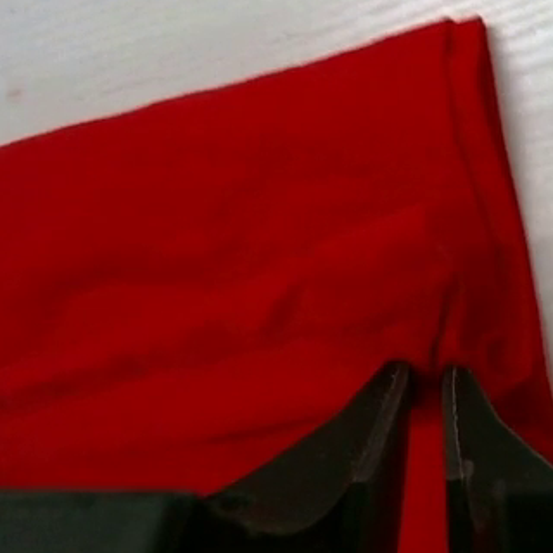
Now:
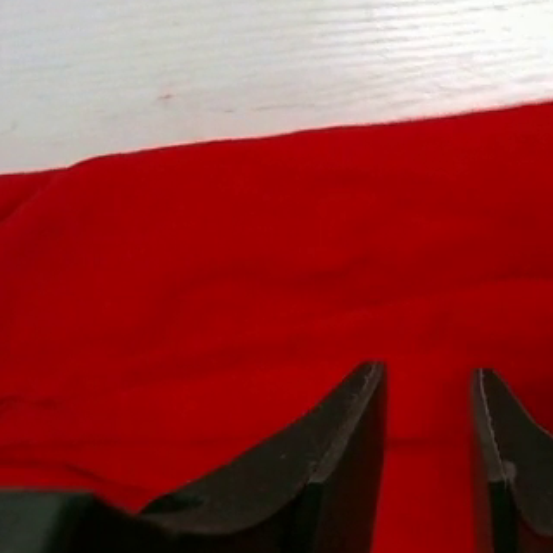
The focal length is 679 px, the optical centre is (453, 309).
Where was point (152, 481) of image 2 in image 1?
hidden
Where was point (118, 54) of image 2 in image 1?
out of view
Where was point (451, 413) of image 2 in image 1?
hidden
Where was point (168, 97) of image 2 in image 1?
[17, 93]
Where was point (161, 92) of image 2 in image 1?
[10, 88]
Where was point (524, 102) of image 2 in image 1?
[380, 36]
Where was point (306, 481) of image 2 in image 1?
on the gripper
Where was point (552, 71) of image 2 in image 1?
out of view
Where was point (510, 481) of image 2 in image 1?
on the gripper
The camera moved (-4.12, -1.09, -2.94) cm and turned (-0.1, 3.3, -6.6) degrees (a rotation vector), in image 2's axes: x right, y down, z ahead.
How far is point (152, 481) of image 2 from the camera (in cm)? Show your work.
Same point in image 1: hidden, so can't triangulate
Depth by eye ≈ 24.3 cm
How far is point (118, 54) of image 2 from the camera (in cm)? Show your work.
Same point in image 1: out of view, so can't triangulate
Depth by eye ≈ 23.1 cm
